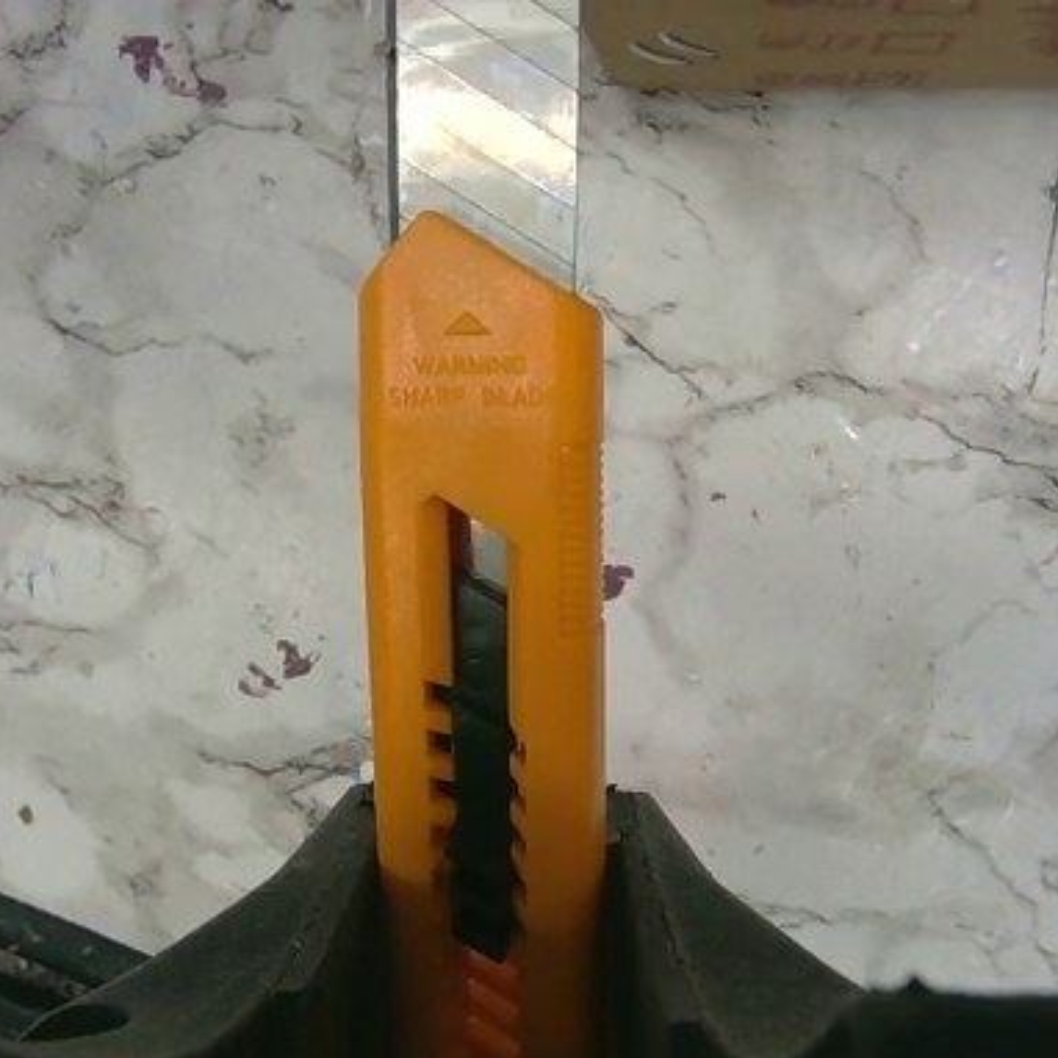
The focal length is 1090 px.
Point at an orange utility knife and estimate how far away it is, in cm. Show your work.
Position in the image: (480, 347)
Edge pixels: (372, 665), (602, 663)
Span in pixels = √((602 - 372)² + (665 - 663)²) = 230 px
Physical span ≈ 2.2 cm
Distance from the camera = focal length × physical span / span in pixels = 1090 × 2.2 / 230 = 10.4 cm
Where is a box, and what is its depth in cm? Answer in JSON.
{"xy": [657, 42], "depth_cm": 20.5}
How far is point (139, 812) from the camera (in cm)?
27.8
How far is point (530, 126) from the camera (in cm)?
9.9
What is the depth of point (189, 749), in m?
0.271
